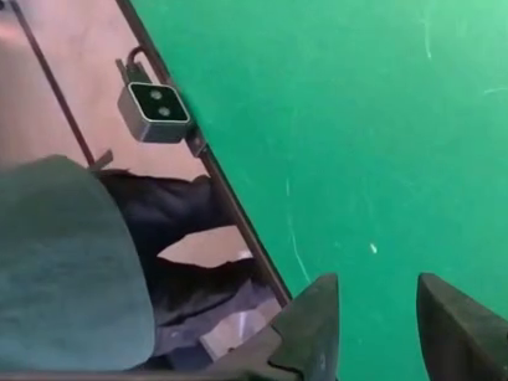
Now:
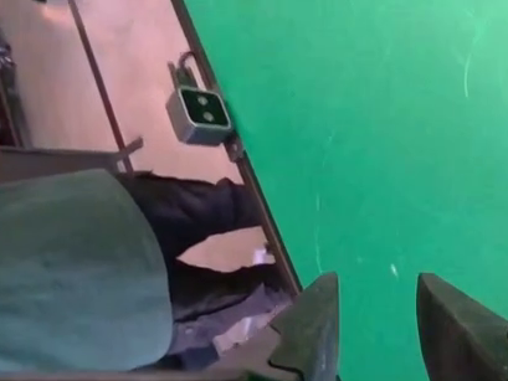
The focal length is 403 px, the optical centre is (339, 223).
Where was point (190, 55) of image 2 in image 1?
[140, 50]
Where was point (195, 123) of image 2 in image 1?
[150, 119]
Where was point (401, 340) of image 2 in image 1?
[389, 322]
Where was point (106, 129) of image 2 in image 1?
[73, 147]
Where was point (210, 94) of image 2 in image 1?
[164, 88]
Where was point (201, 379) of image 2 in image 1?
on the gripper
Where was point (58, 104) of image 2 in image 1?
[21, 126]
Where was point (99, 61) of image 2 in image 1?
[58, 76]
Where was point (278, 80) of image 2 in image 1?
[233, 65]
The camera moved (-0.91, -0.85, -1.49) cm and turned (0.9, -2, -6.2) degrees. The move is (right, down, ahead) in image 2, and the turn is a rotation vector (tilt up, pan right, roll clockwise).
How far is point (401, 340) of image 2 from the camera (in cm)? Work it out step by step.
In image 1: (389, 322)
Lens distortion: small
Without the rotation = (389, 322) rotated by (-0.9, 2, 6.2) degrees = (392, 335)
Parallax in x = 392 − 401 = -9 px, too small to triangulate
Depth by eye ≈ 29.9 cm
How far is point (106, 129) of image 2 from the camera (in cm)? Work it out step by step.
In image 1: (73, 147)
Lens distortion: small
Without the rotation = (73, 147) rotated by (-0.9, 2, 6.2) degrees = (103, 128)
Parallax in x = 103 − 106 = -3 px, too small to triangulate
Depth by eye ≈ 213.5 cm
